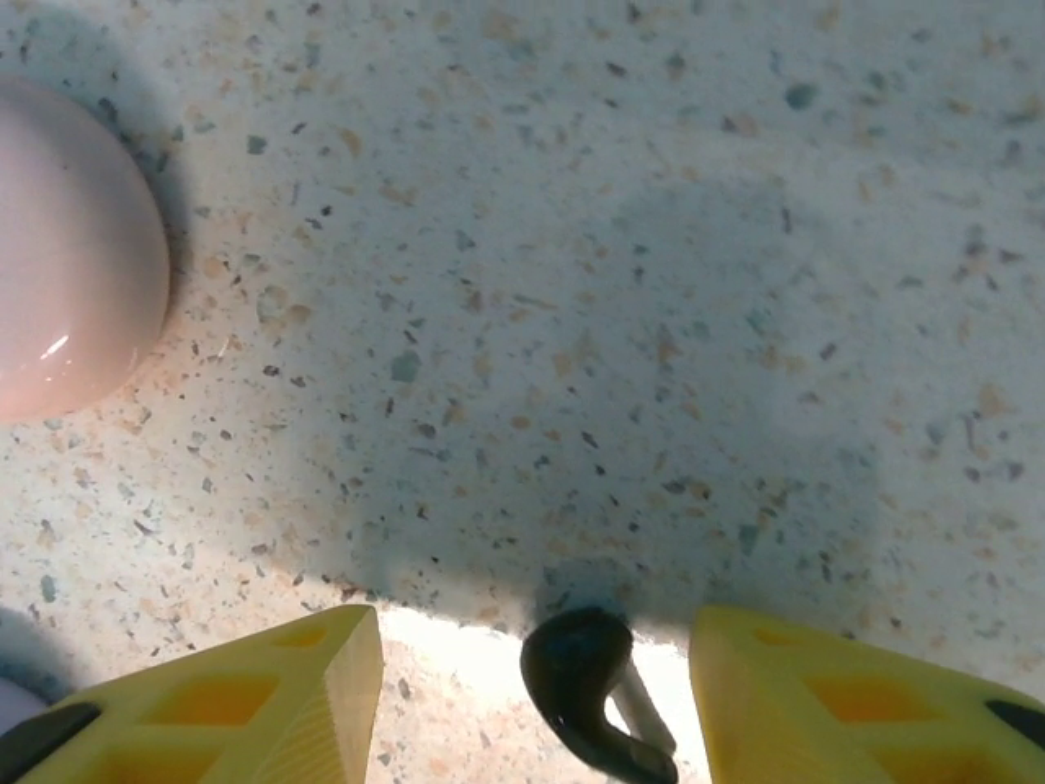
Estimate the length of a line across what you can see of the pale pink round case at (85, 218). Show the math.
Physical size ≈ 4.2 cm
Edges: (85, 111), (85, 405)
Apparent size = 405 - 111 = 294 px
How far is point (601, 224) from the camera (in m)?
0.085
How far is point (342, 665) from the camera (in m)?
0.076
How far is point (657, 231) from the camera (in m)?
0.084
